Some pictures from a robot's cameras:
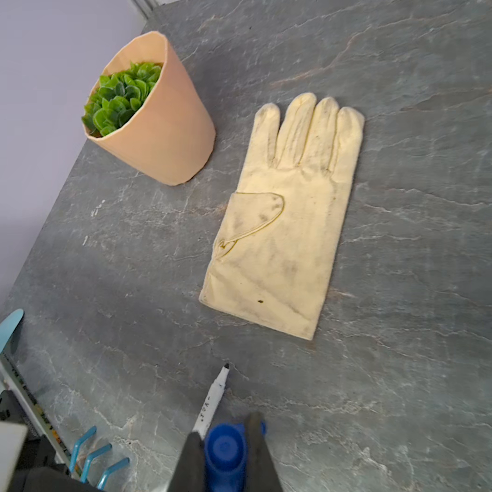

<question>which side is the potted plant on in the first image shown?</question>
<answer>Left.</answer>
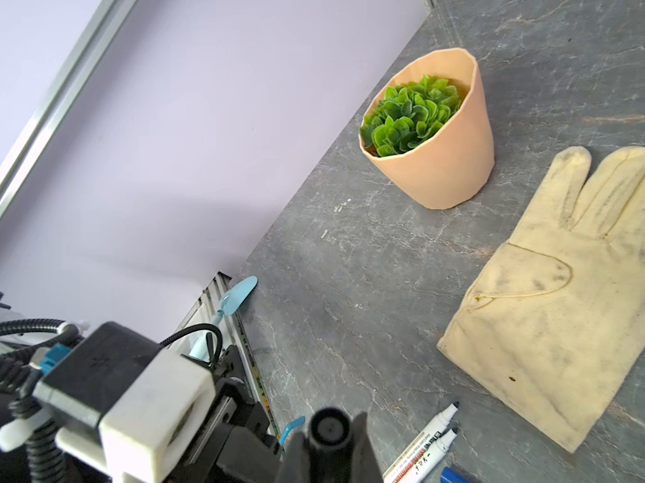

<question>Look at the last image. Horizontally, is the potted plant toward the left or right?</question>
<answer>Right.</answer>
